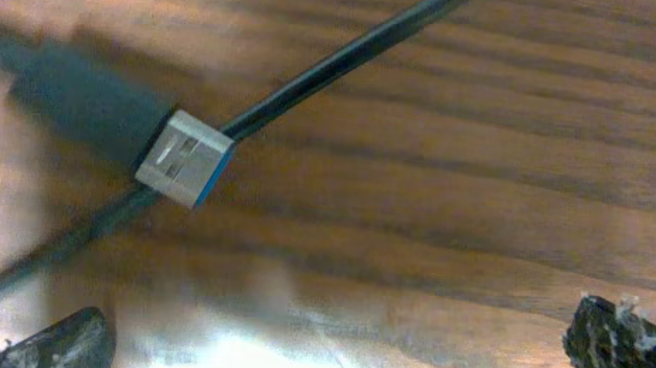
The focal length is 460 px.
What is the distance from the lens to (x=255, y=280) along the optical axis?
0.105 meters

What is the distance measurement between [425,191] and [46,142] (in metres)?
0.084

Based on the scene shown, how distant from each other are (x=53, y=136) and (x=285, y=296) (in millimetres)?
61

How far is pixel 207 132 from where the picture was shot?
0.325 ft

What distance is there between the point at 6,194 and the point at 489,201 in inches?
4.23

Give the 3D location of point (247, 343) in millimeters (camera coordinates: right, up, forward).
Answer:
(-19, -37, 106)

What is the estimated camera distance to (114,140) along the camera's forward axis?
95 millimetres

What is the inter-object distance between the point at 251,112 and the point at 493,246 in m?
0.065

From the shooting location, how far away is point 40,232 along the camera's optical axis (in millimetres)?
98

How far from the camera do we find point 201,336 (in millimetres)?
105

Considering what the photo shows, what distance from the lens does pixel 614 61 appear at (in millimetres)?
109

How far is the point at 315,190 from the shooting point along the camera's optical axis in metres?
0.104

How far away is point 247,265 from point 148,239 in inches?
0.88

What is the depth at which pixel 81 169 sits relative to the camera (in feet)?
0.322

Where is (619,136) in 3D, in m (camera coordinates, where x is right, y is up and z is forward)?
(0.071, 0.012, 0.111)

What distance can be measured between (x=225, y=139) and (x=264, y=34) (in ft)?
0.079

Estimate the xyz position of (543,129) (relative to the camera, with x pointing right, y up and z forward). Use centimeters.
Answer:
(5.1, 1.3, 10.9)

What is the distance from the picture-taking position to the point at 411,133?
4.15 inches
